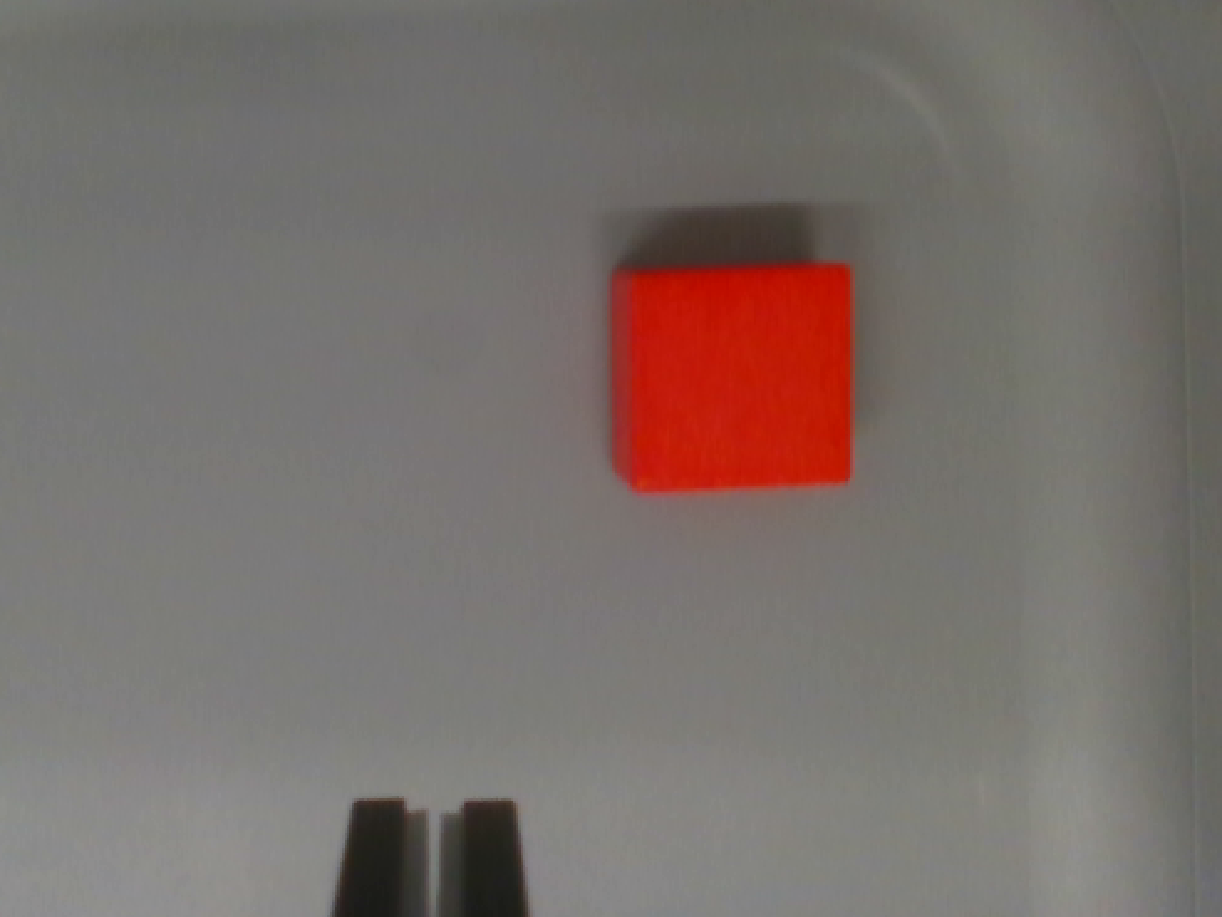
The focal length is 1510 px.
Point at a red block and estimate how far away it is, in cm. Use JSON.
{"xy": [729, 358], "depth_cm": 29.8}
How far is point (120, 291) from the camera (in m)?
0.307
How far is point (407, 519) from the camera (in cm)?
31.5
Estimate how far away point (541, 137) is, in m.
0.311
